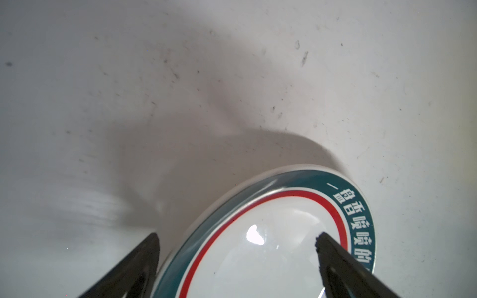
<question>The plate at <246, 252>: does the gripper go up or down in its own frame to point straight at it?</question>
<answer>down</answer>
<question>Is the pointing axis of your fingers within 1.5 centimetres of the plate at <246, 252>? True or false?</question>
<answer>false</answer>
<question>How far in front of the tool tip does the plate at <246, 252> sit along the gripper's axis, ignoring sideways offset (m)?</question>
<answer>about 0.018 metres</answer>
